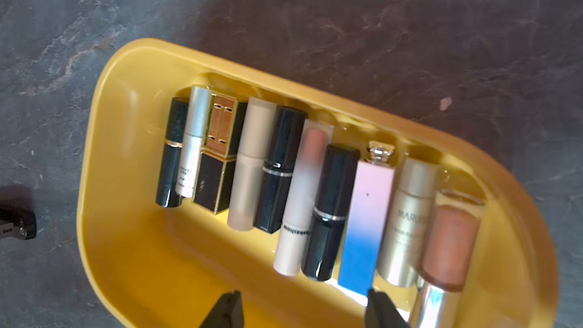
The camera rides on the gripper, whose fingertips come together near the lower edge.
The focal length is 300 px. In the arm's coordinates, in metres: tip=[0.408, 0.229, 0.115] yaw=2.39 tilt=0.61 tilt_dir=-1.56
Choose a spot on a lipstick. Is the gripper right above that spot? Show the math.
Lipstick: pixel (331, 209)
Spot straight below the gripper: (363, 234)
Error right in the image: about -0.020 m
Error up in the image: about 0.011 m
Image right, in the arm's axes = (cos(yaw), sin(yaw)) = (cos(2.39), sin(2.39)) = (-0.731, 0.683)
Image up, in the arm's axes = (-sin(yaw), cos(yaw)) = (-0.683, -0.731)
Move = error right * image right + error up * image up = -0.020 * (-0.731, 0.683) + 0.011 * (-0.683, -0.731) = (0.007, -0.022) m
New position = tip + move = (0.408, 0.229) + (0.007, -0.022) = (0.415, 0.207) m
Distance to move = sqrt(0.007^2 + (-0.022)^2) = 0.023 m
Lined up (within 0.02 m)? 0.023 >= 0.02, so no
